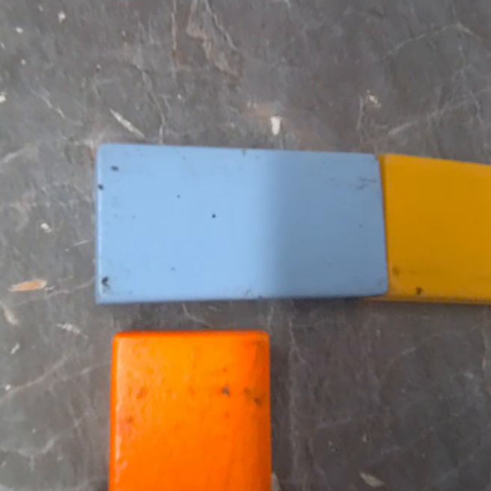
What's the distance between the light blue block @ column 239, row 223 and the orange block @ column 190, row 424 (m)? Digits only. 0.037
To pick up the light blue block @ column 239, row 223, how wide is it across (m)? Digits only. 0.028
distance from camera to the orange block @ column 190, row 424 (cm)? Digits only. 8.7
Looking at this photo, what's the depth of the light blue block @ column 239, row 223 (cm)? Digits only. 9.9
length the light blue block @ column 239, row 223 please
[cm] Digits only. 5.9
